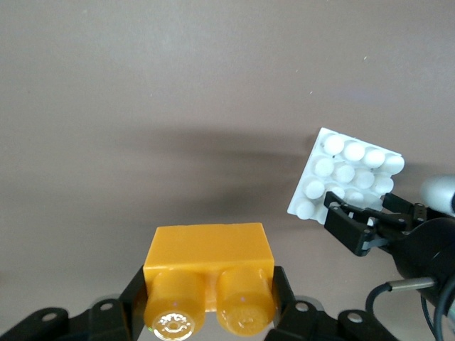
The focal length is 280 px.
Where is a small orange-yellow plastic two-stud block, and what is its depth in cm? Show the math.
Location: (202, 268)
Opposite edges: (146, 283), (271, 279)
Size in the image = √((271 − 146)² + (283 − 279)²) = 125 px
True size ≈ 6.1 cm
Depth = focal length × true size / size in the image = 280 × 6.1 / 125 = 13.7 cm
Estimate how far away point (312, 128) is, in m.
0.36
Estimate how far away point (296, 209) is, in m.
0.38
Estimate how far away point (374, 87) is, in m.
0.35
